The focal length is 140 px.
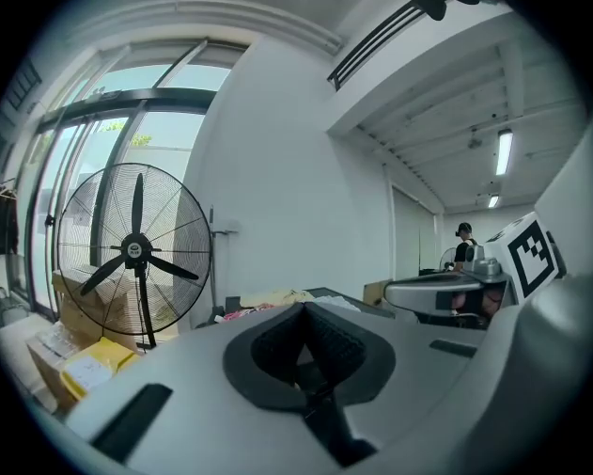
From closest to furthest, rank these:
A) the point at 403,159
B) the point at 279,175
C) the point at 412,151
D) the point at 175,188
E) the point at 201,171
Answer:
1. the point at 175,188
2. the point at 201,171
3. the point at 279,175
4. the point at 412,151
5. the point at 403,159

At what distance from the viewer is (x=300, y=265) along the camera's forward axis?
44.36 inches

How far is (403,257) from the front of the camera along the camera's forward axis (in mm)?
2322

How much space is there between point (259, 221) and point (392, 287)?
0.956 m

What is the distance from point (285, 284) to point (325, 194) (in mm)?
876

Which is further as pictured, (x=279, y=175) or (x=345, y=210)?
(x=345, y=210)

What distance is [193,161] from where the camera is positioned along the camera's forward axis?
79.1 centimetres

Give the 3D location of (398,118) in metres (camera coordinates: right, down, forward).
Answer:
(1.258, -1.461, 1.201)

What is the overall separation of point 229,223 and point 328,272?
912mm

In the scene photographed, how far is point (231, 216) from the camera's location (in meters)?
0.912

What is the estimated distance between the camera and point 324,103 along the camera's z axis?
138.3 centimetres

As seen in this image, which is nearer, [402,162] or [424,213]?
[402,162]

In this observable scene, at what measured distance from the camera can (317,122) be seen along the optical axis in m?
1.298

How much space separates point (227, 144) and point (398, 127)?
2055 millimetres

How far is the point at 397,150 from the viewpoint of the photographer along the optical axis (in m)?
1.783

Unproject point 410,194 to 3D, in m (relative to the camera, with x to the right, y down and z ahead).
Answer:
(2.456, -0.931, 2.512)

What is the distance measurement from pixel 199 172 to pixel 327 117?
4.934ft

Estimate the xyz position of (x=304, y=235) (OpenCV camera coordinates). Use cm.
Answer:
(6.1, -1.6, 115.5)

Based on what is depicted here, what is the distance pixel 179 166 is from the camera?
100.4 centimetres

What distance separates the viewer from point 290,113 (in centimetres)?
115.5

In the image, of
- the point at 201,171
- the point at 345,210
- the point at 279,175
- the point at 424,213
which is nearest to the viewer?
the point at 201,171

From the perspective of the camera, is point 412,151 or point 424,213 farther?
point 424,213

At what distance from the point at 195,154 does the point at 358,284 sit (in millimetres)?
1878
